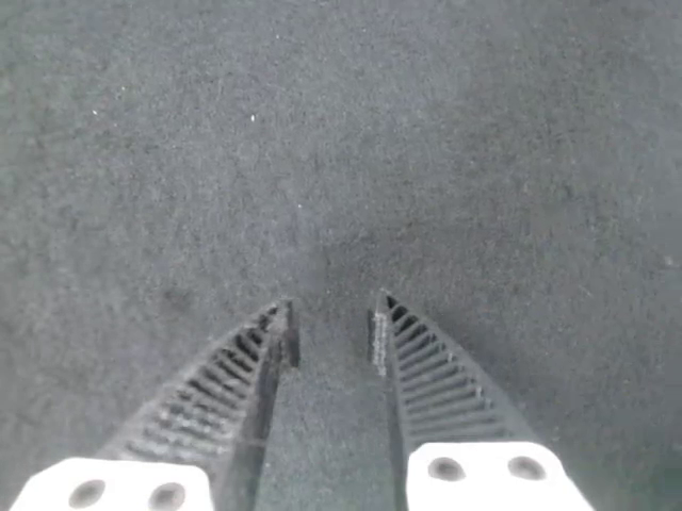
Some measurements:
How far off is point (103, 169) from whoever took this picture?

15.0 cm

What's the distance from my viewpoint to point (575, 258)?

15.0 cm

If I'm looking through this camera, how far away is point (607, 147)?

15.2 cm

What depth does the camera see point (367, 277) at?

14.9 cm

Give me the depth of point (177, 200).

15.0 cm

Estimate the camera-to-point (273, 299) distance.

14.8 cm

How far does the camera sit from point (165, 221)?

14.9 cm

